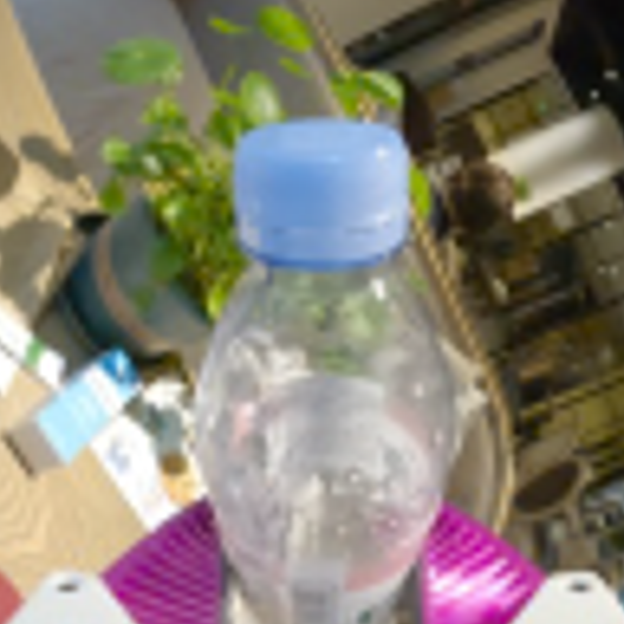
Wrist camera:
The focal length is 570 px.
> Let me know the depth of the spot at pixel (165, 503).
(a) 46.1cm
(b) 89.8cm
a
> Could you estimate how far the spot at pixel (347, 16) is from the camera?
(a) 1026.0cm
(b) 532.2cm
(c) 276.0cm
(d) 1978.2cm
c
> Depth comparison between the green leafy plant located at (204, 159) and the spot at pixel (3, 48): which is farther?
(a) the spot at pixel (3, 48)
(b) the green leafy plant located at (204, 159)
a
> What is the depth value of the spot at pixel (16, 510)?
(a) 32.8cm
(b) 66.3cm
a
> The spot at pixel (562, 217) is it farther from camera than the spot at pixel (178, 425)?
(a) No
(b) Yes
b
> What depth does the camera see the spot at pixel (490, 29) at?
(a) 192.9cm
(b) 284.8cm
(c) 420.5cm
c
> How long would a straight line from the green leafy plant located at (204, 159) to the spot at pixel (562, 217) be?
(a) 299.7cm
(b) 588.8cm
b
